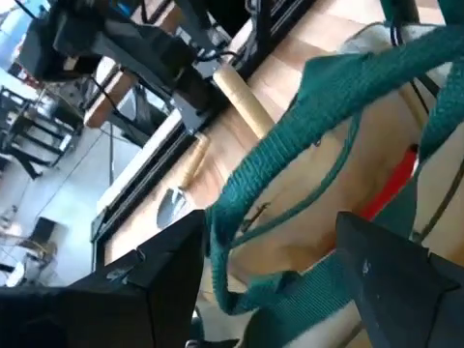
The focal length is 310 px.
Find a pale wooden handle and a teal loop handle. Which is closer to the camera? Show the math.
Pale wooden handle: pixel (201, 148), depth ≈ 53.0 cm
Teal loop handle: pixel (347, 81), depth ≈ 7.7 cm
Comparison: 7.7 < 53.0
Answer: teal loop handle
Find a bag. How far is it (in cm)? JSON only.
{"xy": [343, 110], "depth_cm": 7.6}
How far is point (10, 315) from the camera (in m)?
0.035
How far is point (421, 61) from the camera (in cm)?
7.5
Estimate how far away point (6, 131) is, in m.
4.899
